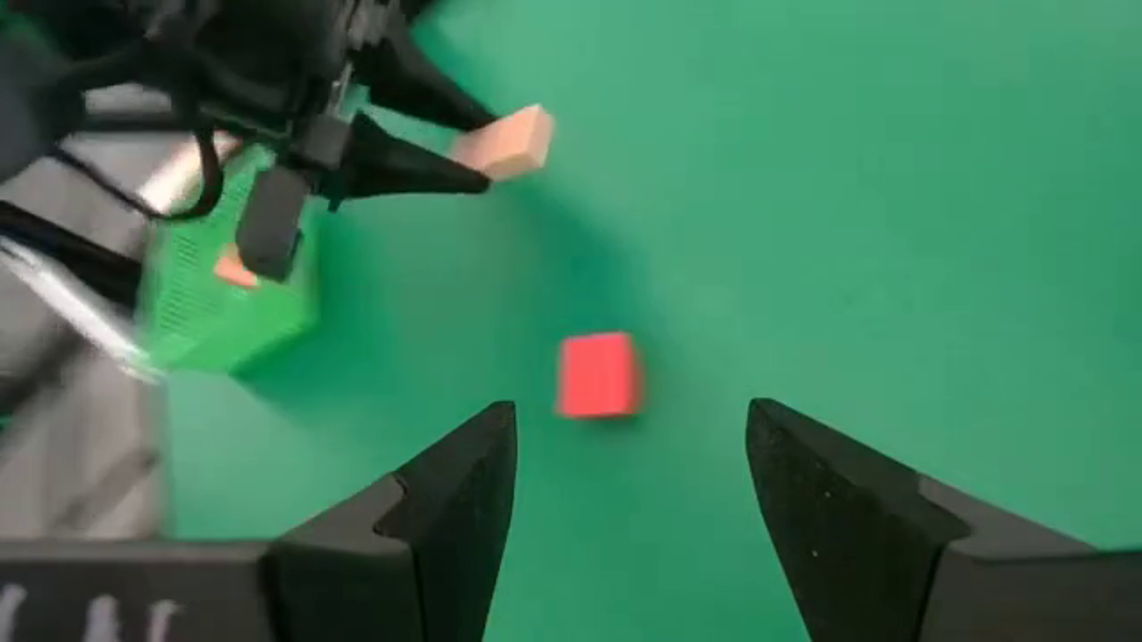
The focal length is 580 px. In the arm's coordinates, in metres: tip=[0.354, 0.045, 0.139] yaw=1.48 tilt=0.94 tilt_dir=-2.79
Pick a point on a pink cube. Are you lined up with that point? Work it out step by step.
Pink cube: at (600, 377)
Spot straight below the gripper: (791, 514)
Gap right in the image: about -0.069 m
Gap up in the image: about 0.062 m
Image right, in the arm's axes = (cos(yaw), sin(yaw)) = (cos(1.48), sin(1.48)) = (0.091, 0.996)
Image up, in the arm's axes = (-sin(yaw), cos(yaw)) = (-0.996, 0.091)
Move = gap right * image right + gap up * image up = -0.069 * (0.091, 0.996) + 0.062 * (-0.996, 0.091) = (-0.068, -0.063) m
Target = tip + move = (0.354, 0.045) + (-0.068, -0.063) = (0.286, -0.018) m
Length of the move = sqrt((-0.068)^2 + (-0.063)^2) = 0.093 m
Lined up (within 0.02 m)? 0.093 >= 0.02, so no
